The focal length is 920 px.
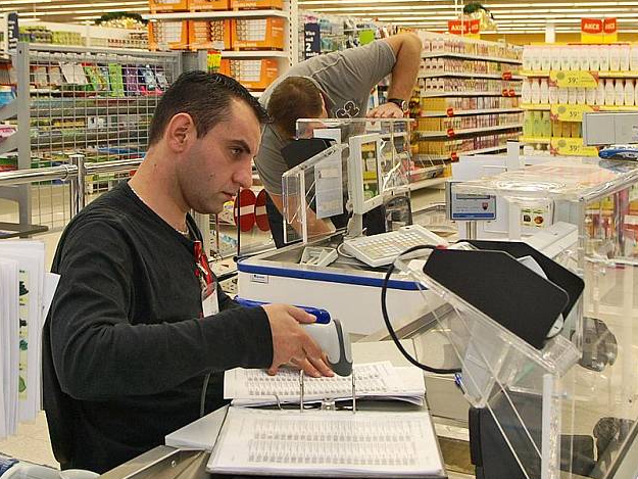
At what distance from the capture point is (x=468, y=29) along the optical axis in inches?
680

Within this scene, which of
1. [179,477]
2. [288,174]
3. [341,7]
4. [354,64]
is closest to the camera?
[179,477]

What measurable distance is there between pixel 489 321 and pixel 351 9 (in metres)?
27.1

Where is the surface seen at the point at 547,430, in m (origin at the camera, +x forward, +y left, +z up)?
(1.19, -0.30, -0.25)

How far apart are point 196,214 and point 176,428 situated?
2845mm

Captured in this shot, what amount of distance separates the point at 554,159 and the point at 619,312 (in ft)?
2.65

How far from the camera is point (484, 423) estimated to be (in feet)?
4.44

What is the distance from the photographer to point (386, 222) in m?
4.02

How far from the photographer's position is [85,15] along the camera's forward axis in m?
29.8

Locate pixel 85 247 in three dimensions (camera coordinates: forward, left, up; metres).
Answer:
(1.80, 0.46, -0.02)

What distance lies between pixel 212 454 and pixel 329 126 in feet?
7.71

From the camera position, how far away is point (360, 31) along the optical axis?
11947 mm

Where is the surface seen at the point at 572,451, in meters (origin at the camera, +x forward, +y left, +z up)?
(1.42, -0.39, -0.33)

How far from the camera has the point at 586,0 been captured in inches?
1012

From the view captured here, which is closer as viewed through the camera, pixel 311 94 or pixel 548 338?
pixel 548 338

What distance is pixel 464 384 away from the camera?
4.49 feet

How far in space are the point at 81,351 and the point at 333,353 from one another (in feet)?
1.64

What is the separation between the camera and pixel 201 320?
5.64 ft

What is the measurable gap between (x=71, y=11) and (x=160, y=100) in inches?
1115

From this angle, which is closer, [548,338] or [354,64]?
[548,338]

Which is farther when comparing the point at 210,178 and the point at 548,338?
the point at 210,178

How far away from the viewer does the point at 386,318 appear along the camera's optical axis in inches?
55.9

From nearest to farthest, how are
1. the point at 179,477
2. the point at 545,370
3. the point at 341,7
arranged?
the point at 545,370
the point at 179,477
the point at 341,7
